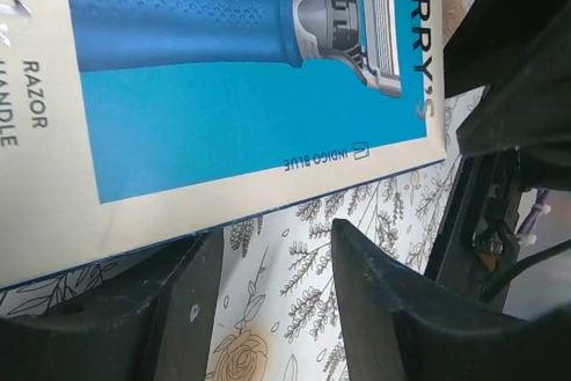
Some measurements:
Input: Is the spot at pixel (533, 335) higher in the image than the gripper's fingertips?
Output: no
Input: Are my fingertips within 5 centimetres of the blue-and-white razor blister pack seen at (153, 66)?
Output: no
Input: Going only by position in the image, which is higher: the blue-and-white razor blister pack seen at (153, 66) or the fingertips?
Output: the blue-and-white razor blister pack seen at (153, 66)
